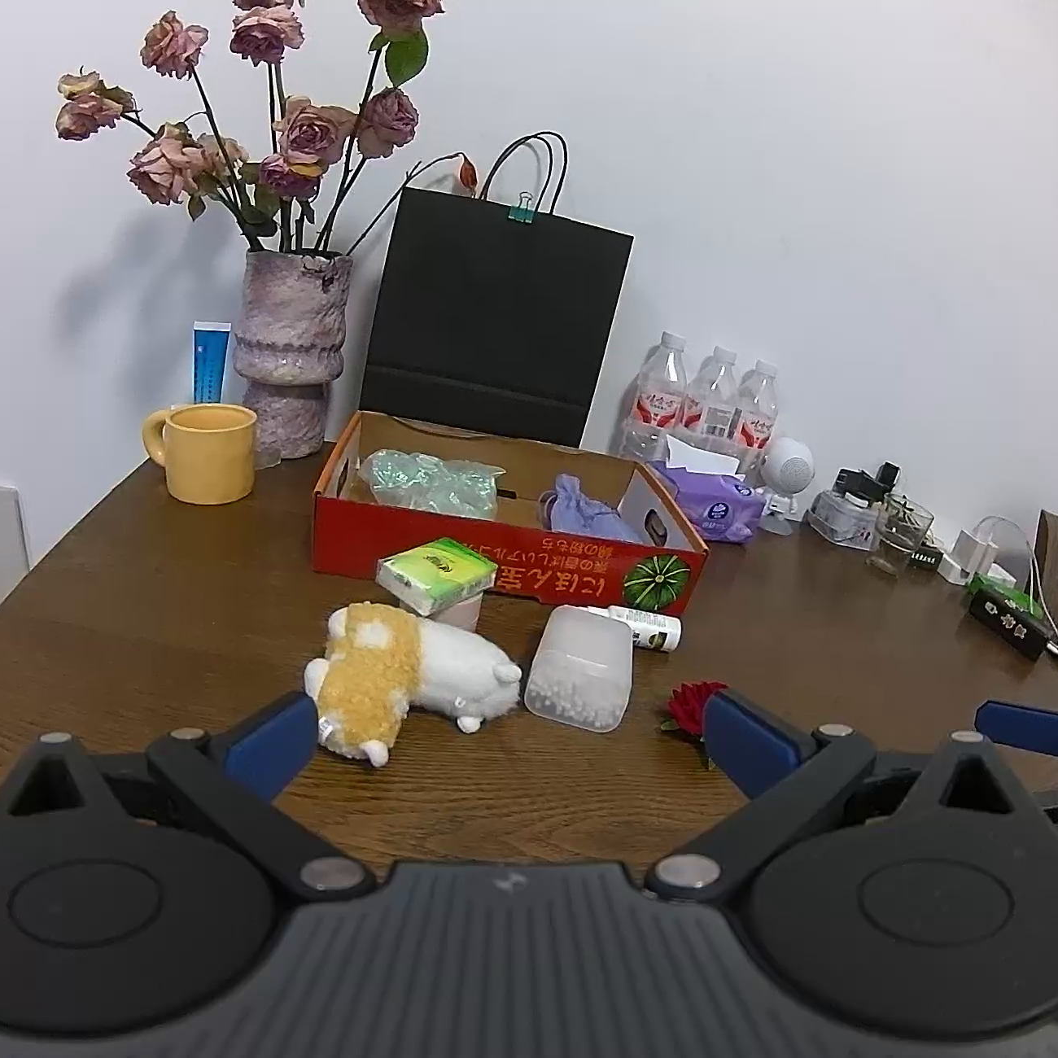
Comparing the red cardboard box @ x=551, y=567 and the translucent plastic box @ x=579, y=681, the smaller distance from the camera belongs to the translucent plastic box.
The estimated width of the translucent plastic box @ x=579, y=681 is 0.065 metres.
